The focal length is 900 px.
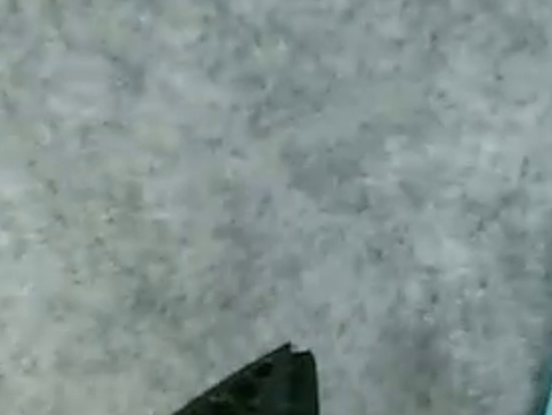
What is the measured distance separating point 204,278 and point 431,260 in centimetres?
3.4

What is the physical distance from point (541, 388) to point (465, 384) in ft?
0.037

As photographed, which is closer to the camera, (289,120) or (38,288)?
(289,120)

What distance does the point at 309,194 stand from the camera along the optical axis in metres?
0.126

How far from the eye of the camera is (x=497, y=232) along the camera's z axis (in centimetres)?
12.3

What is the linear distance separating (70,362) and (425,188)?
0.066 meters

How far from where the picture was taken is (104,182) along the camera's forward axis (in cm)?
13.2

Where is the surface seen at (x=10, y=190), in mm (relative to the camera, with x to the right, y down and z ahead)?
(-38, -2, 135)

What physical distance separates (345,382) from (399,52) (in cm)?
5.3

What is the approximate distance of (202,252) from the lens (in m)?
0.134

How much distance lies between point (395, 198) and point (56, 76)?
4.8 cm

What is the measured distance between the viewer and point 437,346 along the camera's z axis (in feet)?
0.438

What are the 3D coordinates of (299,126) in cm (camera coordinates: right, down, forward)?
(0.3, -1.1, 12.2)

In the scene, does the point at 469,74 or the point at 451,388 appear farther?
the point at 451,388

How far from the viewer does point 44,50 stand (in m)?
0.124

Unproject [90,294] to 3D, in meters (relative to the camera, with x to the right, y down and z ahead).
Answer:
(-0.029, 0.013, 0.141)

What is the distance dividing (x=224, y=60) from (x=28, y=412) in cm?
7.4

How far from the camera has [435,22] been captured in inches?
4.41

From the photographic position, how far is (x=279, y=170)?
125 millimetres

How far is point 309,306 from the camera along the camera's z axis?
0.135 meters

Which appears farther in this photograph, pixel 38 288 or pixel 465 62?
pixel 38 288
